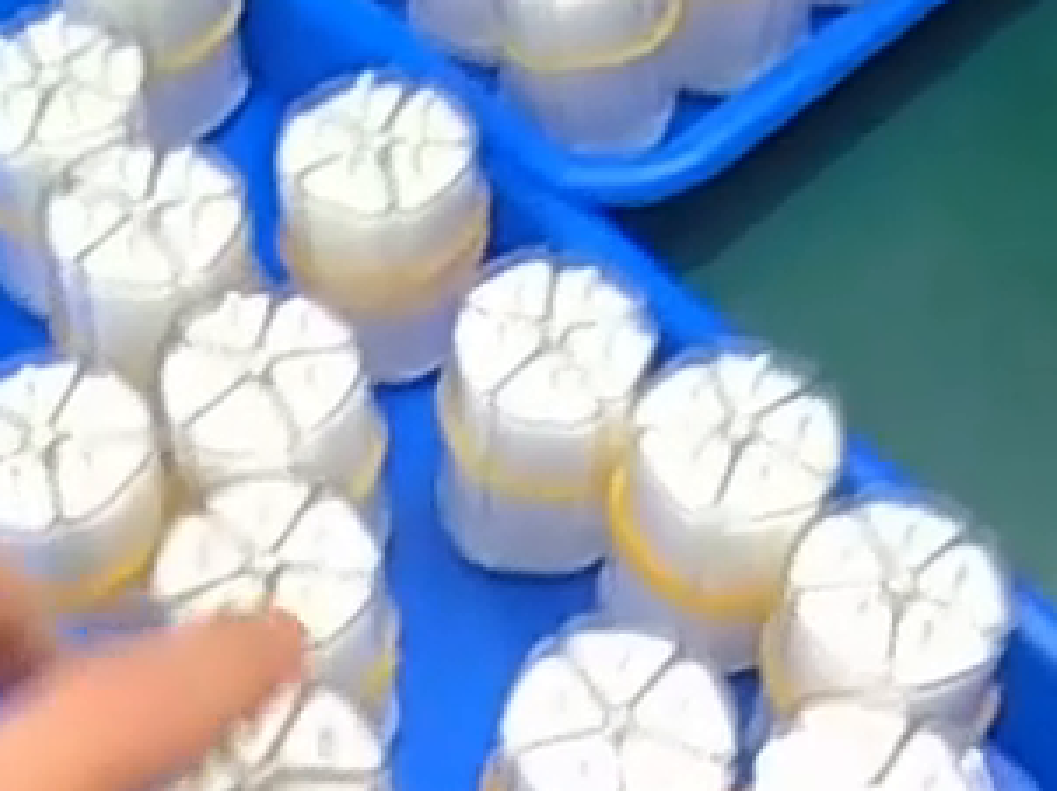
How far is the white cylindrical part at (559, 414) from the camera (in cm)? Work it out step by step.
Endpoints: (570, 259), (491, 571)
Physical size ≈ 6.3 cm
Size in pixels = √((570 - 491)² + (571 - 259)²) = 322 px
Focal length ≈ 2270 px
Depth = focal length × physical size / size in pixels = 2270 × 6.3 / 322 = 44.4 cm
